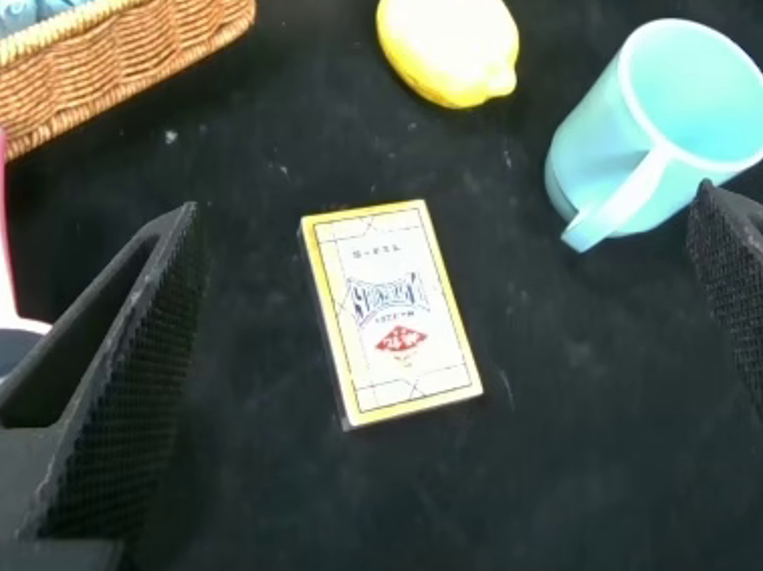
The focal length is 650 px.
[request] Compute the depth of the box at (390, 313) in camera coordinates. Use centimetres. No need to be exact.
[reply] 29
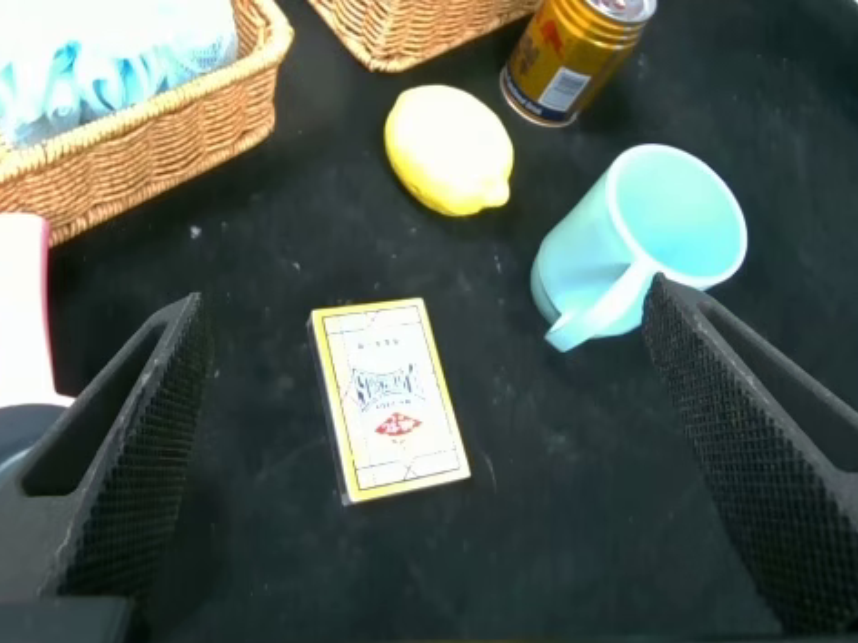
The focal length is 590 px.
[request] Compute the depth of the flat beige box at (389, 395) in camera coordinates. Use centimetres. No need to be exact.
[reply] 29
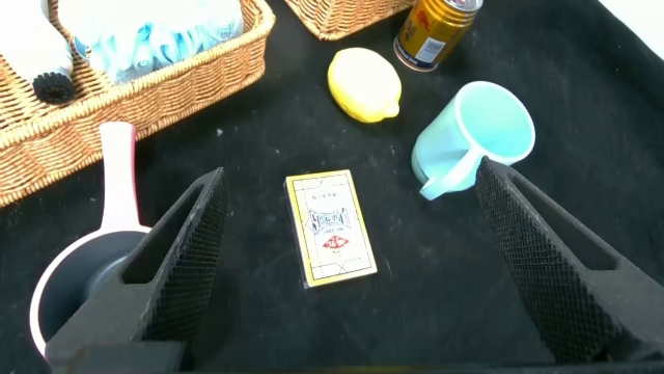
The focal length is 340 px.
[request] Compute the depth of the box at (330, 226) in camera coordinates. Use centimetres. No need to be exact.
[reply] 29
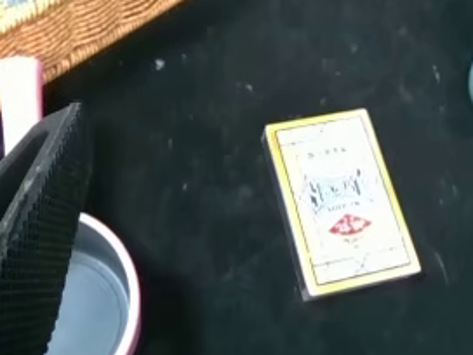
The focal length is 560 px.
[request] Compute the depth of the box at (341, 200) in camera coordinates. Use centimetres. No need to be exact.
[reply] 30
